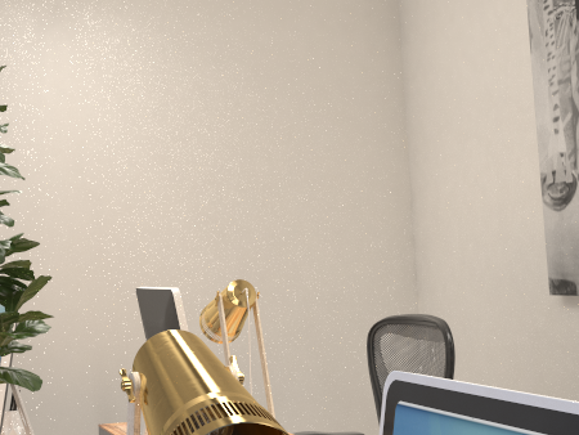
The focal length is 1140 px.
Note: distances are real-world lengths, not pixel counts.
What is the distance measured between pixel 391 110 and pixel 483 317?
3.44 feet

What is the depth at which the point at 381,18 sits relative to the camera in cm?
515

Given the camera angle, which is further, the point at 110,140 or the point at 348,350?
the point at 348,350

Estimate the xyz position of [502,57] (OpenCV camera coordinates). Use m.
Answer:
(0.80, -0.61, 4.41)

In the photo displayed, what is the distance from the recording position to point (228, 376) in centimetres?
107

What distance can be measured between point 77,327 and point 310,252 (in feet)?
3.47

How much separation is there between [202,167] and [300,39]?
73 cm

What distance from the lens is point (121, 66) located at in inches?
186

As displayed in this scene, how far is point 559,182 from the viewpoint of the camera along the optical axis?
4.03 meters

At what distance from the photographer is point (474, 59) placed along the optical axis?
4.60 meters

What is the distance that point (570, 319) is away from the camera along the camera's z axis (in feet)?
13.4

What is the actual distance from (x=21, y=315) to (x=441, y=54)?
296 centimetres

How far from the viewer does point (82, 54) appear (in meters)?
4.66

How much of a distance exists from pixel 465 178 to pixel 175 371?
147 inches

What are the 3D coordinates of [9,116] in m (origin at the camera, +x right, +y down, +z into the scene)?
(-1.14, -0.41, 4.54)

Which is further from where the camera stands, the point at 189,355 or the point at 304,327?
the point at 304,327

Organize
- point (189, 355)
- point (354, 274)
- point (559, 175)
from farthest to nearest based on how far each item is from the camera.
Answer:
1. point (354, 274)
2. point (559, 175)
3. point (189, 355)

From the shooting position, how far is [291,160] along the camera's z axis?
4.97 meters

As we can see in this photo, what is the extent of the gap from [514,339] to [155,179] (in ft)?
5.07

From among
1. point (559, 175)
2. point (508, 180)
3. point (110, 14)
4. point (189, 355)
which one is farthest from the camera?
point (110, 14)

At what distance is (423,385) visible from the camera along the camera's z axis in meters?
0.85

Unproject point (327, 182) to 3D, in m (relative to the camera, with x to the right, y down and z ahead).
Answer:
(0.16, -0.16, 5.02)
